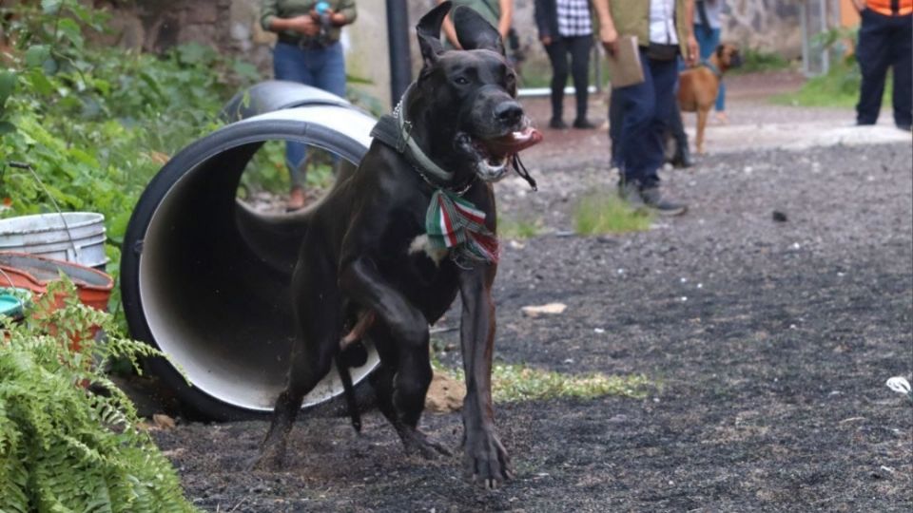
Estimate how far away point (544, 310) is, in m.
8.305
